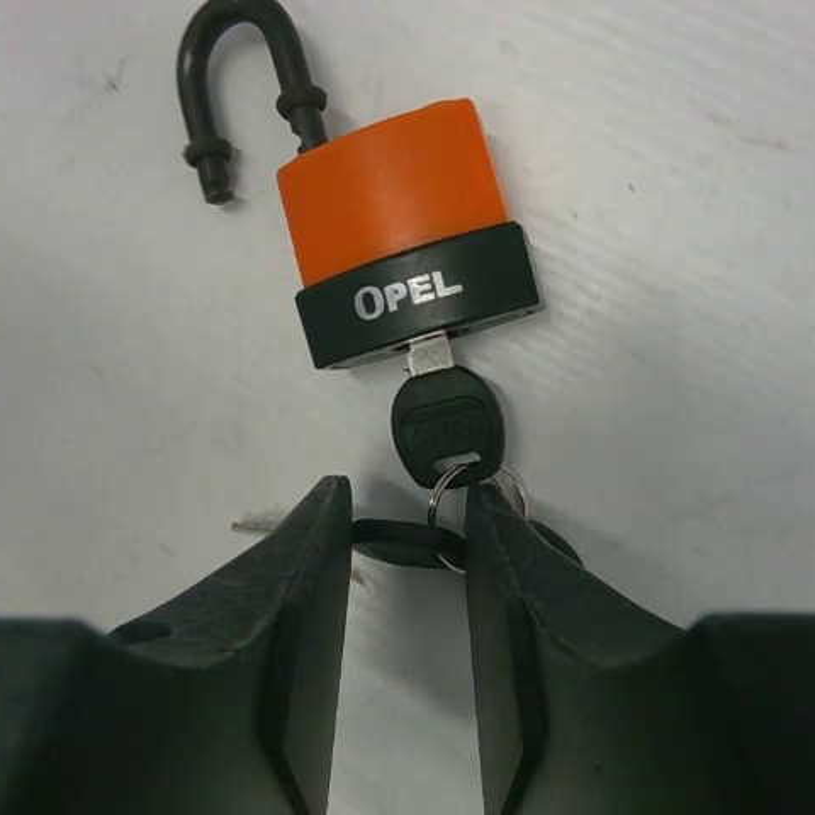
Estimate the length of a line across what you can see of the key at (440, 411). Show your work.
Actual size ~ 2.1 cm
Endpoints: (392, 424), (496, 398)
Size in pixels = sqrt((496 - 392)**2 + (424 - 398)**2) = 107 px
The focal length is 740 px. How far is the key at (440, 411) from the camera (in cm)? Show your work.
Distance = focal length * actual size / size in pixels = 740 * 2.1 / 107 = 14.5 cm
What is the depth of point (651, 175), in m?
0.146
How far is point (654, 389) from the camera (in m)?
0.148
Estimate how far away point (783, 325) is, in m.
0.142
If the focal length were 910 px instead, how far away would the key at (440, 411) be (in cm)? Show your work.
Distance = focal length * actual size / size in pixels = 910 * 2.1 / 107 = 17.9 cm
